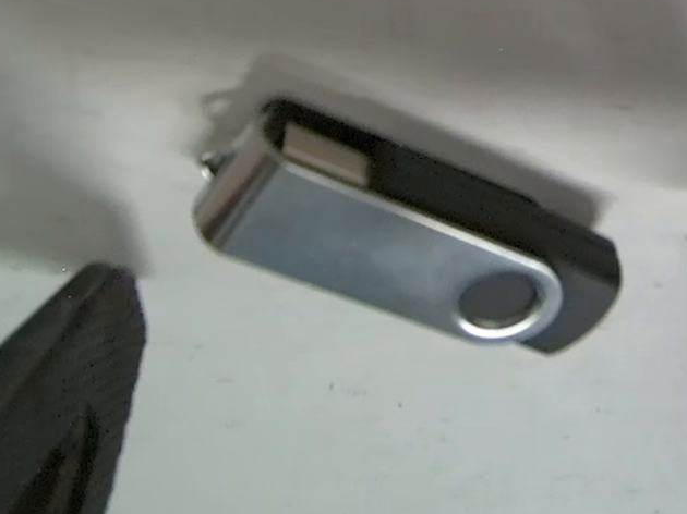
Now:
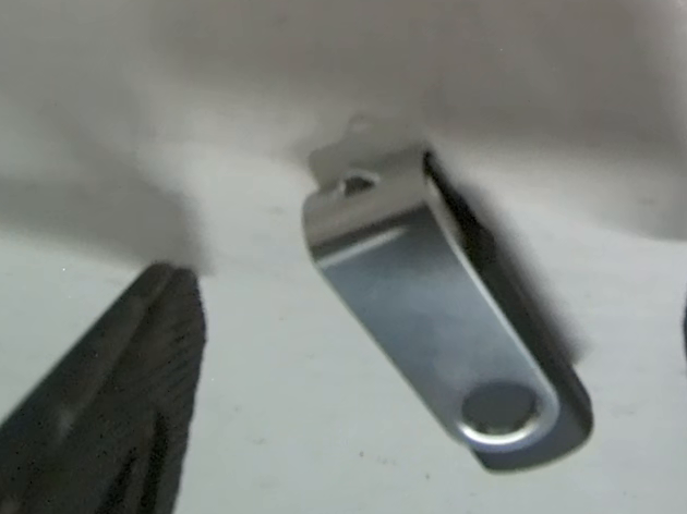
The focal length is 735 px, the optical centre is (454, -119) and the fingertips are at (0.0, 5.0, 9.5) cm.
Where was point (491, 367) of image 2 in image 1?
[468, 270]
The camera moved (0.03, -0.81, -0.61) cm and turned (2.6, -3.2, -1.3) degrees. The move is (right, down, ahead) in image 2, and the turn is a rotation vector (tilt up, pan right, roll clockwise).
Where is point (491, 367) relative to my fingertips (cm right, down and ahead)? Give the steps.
In image 1: (468, 270)
Lens distortion: small, but non-square pixels can throw off triangulation
Depth by eye ≈ 9.8 cm
Right of the camera ≈ 0.5 cm
Down from the camera ≈ 6.1 cm
From the fingertips = (right, down, depth) - fingertips = (0.5, 6.1, 9.8) - (0.0, 5.0, 9.5) = (0.5, 1.1, 0.3) cm
Between the fingers? maybe
